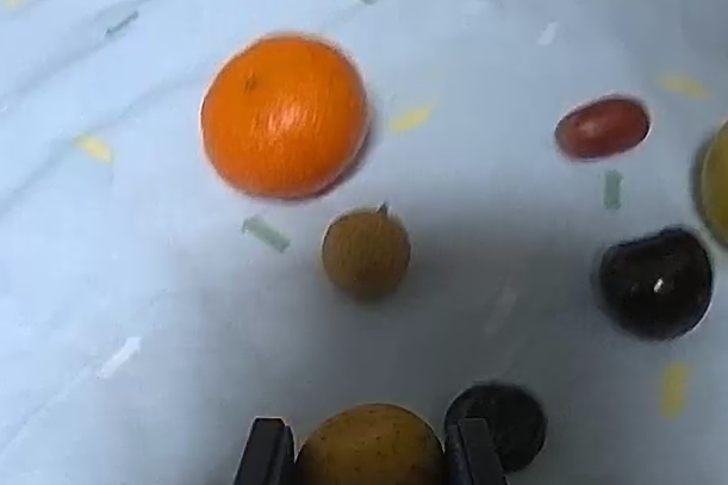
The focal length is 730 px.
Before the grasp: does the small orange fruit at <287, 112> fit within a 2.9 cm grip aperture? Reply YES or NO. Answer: NO.
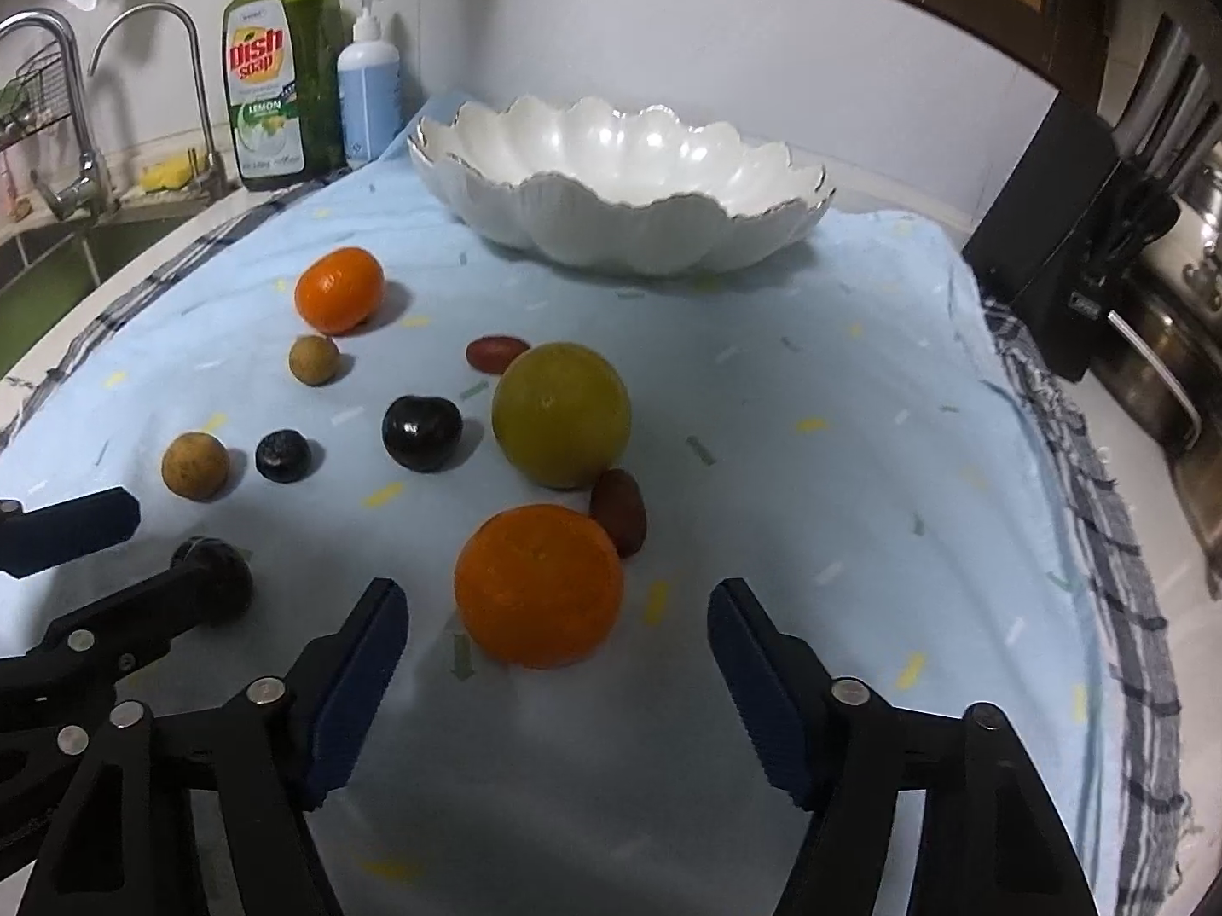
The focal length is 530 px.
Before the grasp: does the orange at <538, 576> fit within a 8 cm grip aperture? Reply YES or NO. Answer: YES.
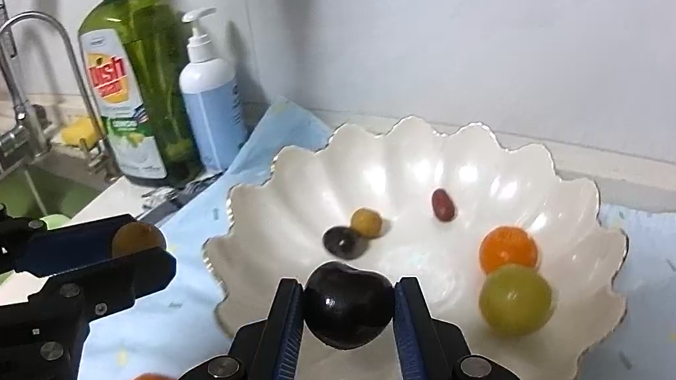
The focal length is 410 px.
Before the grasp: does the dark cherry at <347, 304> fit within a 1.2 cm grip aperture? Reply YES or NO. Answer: NO.
